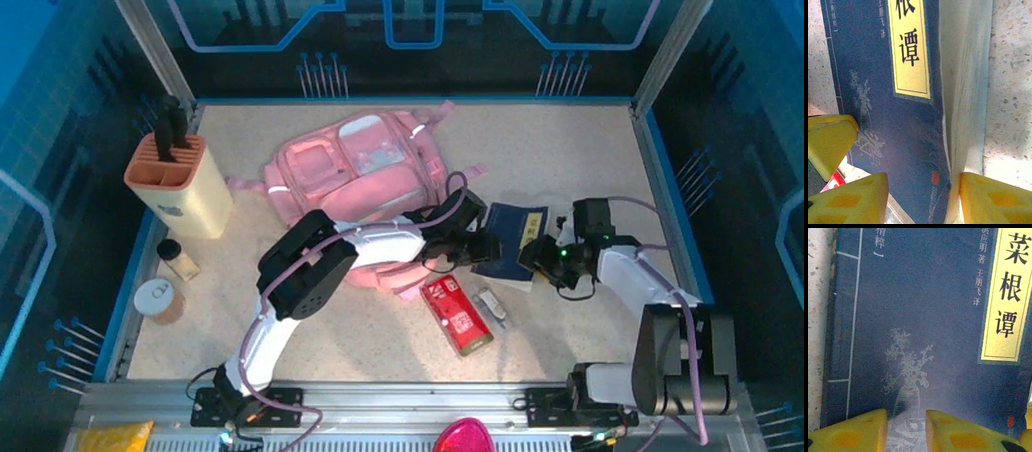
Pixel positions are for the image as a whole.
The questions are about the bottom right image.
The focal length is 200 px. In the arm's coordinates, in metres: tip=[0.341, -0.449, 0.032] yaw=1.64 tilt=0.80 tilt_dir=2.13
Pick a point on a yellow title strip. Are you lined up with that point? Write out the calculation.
Yellow title strip: at (1013, 293)
Going straight down, the gripper lands at: (898, 415)
Gap right in the picture ~ 0.071 m
Gap up in the picture ~ 0.063 m
Picture right, in the arm's axes = (cos(yaw), sin(yaw)) = (cos(1.64), sin(1.64)) = (-0.069, 0.998)
Picture up, in the arm's axes = (-sin(yaw), cos(yaw)) = (-0.998, -0.069)
Move = gap right * picture right + gap up * picture up = 0.071 * (-0.069, 0.998) + 0.063 * (-0.998, -0.069) = (-0.068, 0.067) m
Target = tip + move = (0.341, -0.449) + (-0.068, 0.067) = (0.273, -0.382) m
Distance to move = sqrt((-0.068)**2 + 0.067**2) = 0.095 m
Lined up (within 0.02 m)? 0.095 >= 0.02, so no
